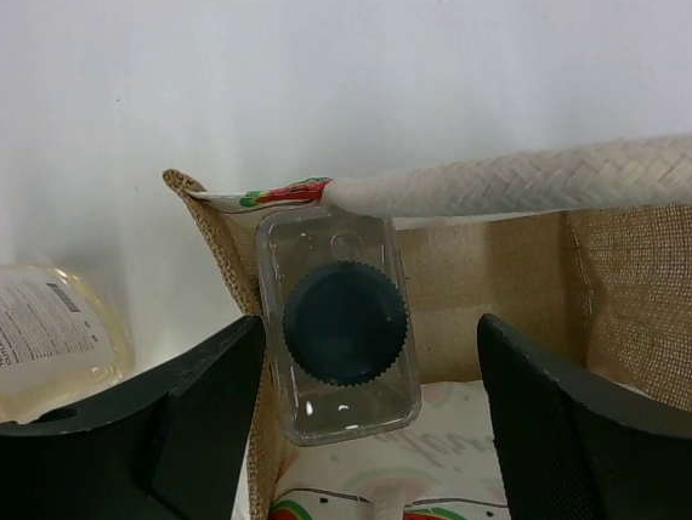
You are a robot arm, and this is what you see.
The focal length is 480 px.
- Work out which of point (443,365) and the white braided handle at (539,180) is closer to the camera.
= white braided handle at (539,180)
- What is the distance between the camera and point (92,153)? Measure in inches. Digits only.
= 12.3
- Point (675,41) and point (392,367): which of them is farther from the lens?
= point (675,41)
